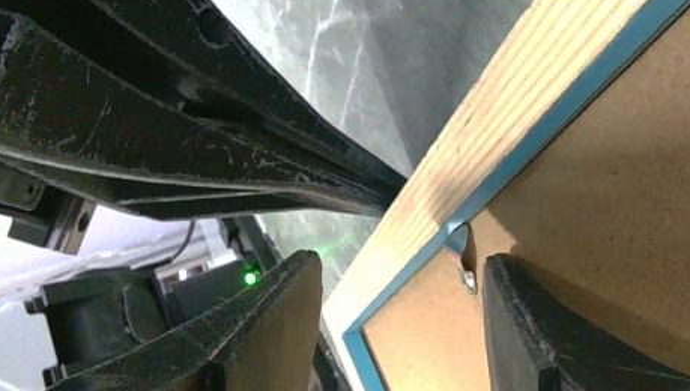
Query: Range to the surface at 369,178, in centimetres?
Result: Around 18.1 centimetres.
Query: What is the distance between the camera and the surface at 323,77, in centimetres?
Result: Depth: 25.5 centimetres.
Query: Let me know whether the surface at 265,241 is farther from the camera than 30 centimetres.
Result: yes
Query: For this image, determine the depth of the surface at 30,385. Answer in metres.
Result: Somewhere near 0.375 metres.
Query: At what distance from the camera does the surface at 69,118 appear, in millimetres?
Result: Estimated at 125 millimetres.
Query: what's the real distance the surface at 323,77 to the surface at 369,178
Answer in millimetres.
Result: I'd say 85 millimetres.
